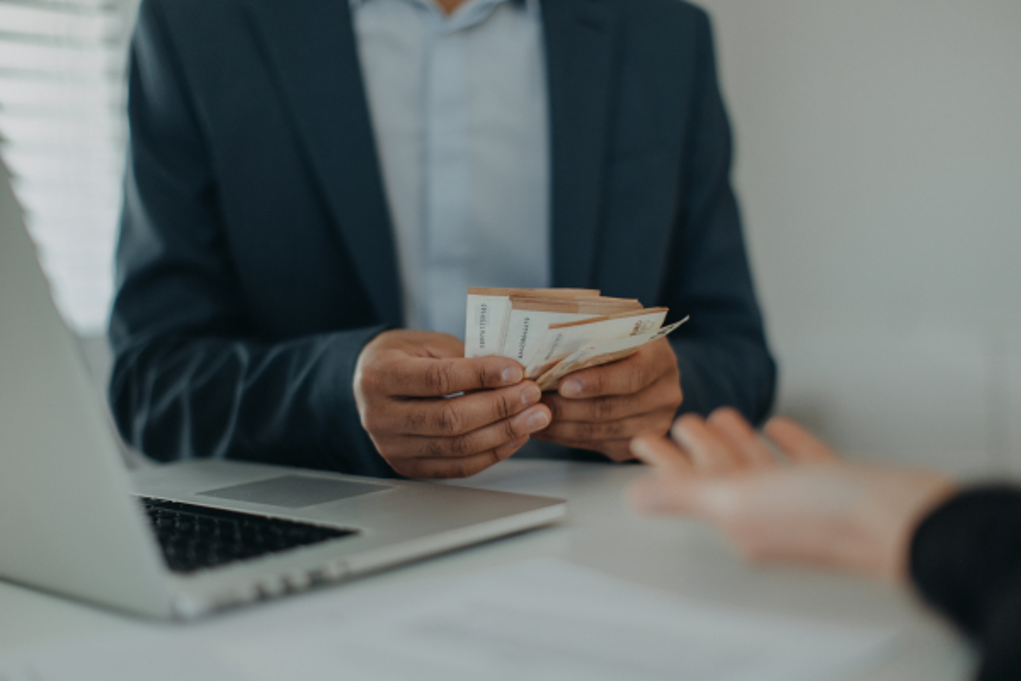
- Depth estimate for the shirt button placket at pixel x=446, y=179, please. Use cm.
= 118
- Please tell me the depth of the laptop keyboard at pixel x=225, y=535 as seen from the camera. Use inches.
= 26
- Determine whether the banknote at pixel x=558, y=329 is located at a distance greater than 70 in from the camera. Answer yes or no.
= no
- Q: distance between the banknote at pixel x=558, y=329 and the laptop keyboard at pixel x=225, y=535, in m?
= 0.25
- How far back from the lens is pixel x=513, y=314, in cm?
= 77
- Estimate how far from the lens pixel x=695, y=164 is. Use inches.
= 49
